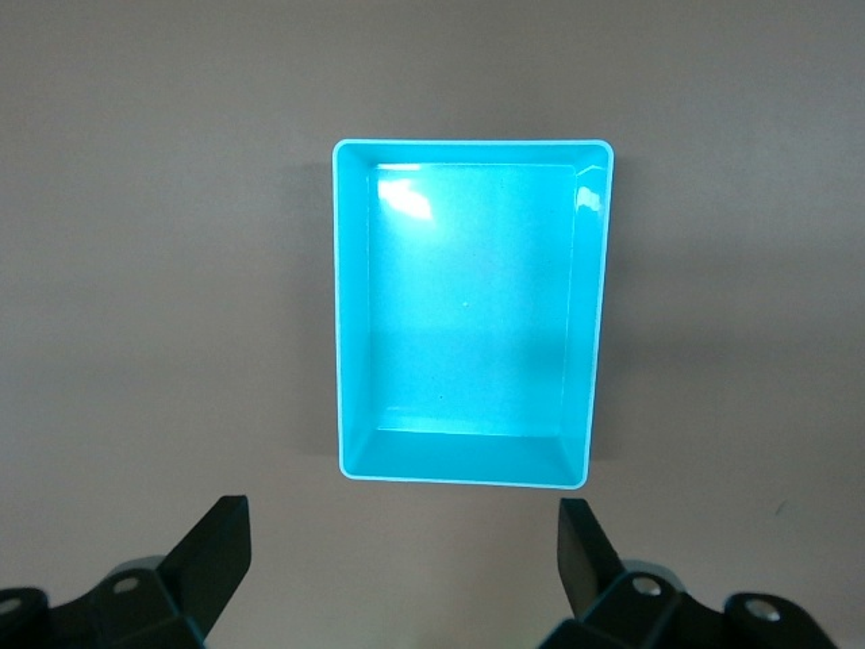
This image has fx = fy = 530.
My camera shows the blue container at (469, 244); should I move up or down in this frame to point straight at it?

up

What's the left-right separation from the fingertips to the blue container?

right: 4.5 cm

